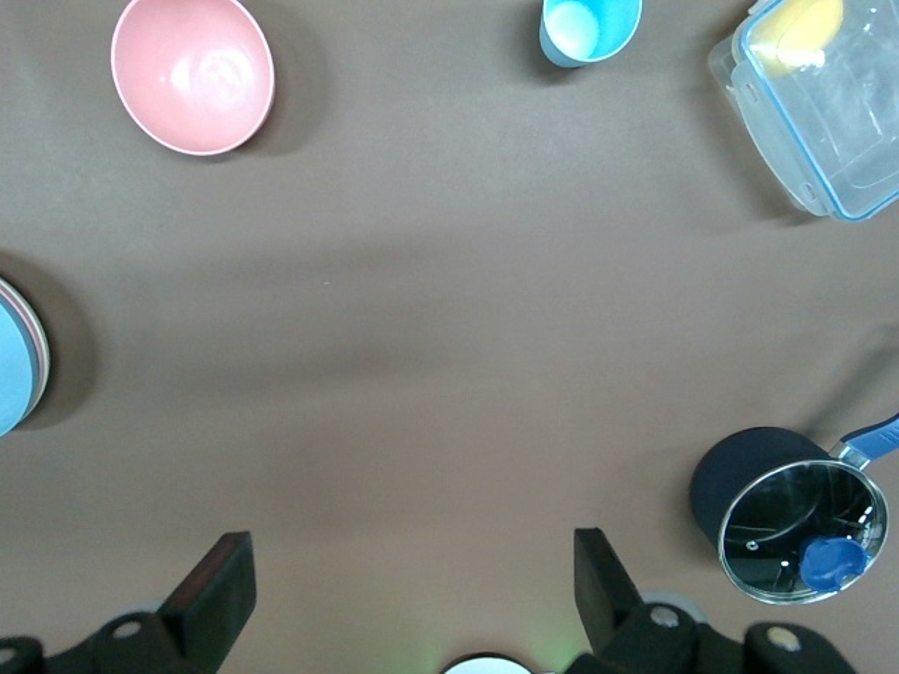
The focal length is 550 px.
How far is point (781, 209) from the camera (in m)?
0.544
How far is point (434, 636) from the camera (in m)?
0.686
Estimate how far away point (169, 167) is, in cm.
53.3
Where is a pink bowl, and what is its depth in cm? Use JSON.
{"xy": [191, 59], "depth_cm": 49.1}
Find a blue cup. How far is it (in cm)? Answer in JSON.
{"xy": [582, 31], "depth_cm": 49.5}
